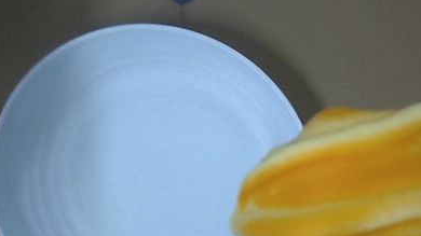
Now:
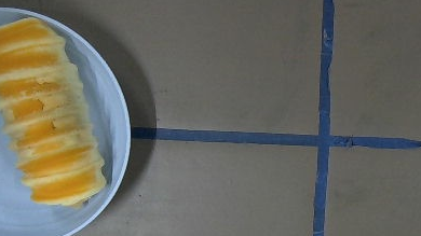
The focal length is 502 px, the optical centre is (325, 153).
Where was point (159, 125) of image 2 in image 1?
hidden
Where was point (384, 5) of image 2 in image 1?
out of view
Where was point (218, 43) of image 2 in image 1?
out of view
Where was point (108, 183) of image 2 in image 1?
out of view
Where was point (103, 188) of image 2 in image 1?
out of view
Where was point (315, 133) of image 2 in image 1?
out of view
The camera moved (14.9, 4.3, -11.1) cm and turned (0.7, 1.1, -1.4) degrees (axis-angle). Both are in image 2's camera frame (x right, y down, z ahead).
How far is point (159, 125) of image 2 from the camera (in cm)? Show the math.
Match in image 1: hidden, so can't triangulate
Depth by eye ≈ 44.3 cm
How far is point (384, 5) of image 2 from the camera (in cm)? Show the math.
Match in image 1: out of view, so can't triangulate
Depth by eye ≈ 43.7 cm
